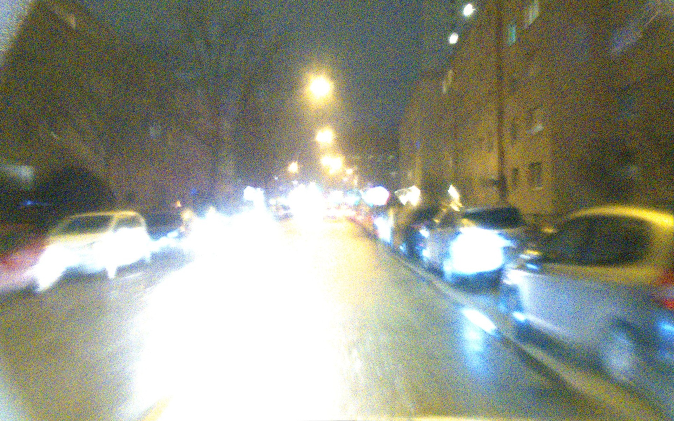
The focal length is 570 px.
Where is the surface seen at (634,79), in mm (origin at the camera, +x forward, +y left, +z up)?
(24135, -12414, 5162)

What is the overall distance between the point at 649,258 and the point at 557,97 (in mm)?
24658

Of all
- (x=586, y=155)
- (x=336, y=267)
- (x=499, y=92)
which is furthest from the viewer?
(x=499, y=92)

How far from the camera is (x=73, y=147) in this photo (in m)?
40.4

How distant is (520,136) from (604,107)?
604 cm

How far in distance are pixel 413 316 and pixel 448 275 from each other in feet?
10.5

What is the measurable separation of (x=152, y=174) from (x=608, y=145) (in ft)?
149

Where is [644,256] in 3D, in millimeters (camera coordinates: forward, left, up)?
(4454, -2372, -367)

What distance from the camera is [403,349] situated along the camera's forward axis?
6.51m

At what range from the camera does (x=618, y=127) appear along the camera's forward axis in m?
25.8

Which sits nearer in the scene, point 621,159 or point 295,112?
point 621,159

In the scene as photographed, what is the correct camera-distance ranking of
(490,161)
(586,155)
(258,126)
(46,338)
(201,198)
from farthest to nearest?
1. (201,198)
2. (258,126)
3. (490,161)
4. (586,155)
5. (46,338)

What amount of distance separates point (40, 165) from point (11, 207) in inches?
535

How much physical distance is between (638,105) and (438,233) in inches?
626

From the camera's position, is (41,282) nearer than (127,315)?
No

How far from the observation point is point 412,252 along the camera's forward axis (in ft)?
52.7

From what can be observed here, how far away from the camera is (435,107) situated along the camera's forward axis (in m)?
64.5

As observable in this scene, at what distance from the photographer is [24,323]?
7147 millimetres

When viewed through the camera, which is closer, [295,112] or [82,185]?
[82,185]

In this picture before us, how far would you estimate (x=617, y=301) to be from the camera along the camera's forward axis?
14.8ft

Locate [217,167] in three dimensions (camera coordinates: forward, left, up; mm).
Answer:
(50084, 11088, 3345)

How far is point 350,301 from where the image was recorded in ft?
31.1

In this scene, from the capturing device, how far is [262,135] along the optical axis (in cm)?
4853
